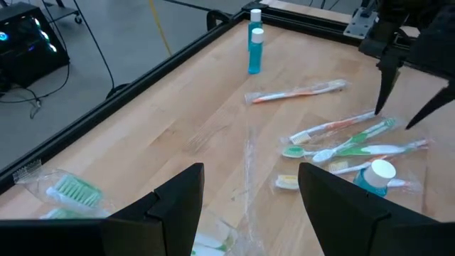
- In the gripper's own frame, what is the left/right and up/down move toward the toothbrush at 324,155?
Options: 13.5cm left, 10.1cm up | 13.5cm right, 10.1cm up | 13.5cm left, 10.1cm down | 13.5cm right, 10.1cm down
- 13.5cm right, 10.1cm down
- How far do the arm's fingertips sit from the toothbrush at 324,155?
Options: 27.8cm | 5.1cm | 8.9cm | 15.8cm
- 27.8cm
